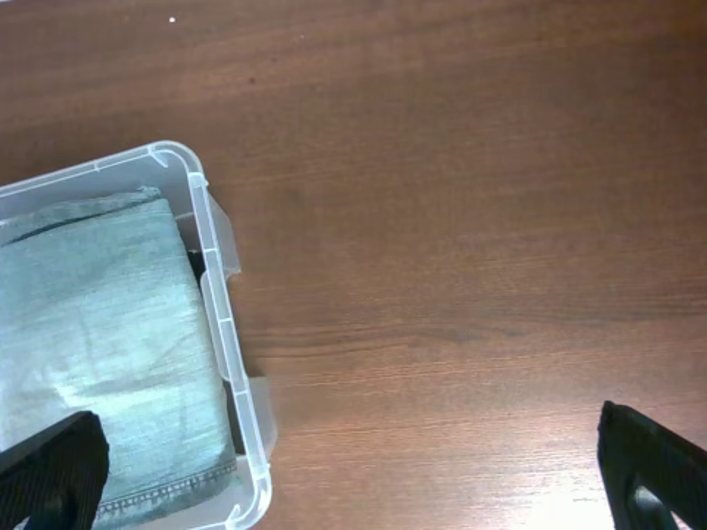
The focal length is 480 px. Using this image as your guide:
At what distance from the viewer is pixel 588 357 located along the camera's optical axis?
0.45 metres

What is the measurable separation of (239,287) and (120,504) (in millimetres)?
207

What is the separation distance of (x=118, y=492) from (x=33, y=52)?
47.1 centimetres

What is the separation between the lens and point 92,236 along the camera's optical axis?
1.144 ft

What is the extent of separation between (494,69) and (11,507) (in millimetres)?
516

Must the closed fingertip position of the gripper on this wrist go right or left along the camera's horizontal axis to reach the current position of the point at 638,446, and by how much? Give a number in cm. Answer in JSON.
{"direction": "right", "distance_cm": 4.9}

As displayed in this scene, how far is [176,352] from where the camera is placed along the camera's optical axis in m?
0.35

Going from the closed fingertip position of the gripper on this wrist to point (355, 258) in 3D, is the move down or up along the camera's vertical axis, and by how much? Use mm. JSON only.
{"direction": "up", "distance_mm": 41}

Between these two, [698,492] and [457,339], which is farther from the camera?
[457,339]

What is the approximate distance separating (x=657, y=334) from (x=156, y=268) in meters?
0.44

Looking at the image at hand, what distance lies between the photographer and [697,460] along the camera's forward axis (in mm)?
70

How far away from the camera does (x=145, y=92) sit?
496 mm

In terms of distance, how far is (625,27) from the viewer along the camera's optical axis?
1.595 feet

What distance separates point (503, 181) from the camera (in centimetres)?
47.0

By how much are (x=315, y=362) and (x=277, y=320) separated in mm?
55

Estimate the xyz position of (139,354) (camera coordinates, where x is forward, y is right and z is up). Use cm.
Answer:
(34.4, -15.8, -6.5)

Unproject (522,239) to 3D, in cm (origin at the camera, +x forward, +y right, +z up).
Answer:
(46.3, 16.0, 2.5)

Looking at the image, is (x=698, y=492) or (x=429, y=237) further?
(x=429, y=237)

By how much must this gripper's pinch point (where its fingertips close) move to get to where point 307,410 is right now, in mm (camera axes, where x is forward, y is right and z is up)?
(355, -40, -102)

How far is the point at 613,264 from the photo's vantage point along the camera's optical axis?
0.46 meters

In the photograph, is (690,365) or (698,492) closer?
(698,492)

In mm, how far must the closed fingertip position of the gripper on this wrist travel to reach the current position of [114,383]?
304

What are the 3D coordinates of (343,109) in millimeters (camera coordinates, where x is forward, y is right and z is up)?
(485, -10, 158)

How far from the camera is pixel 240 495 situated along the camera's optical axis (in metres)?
0.34

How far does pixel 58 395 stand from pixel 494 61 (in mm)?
492
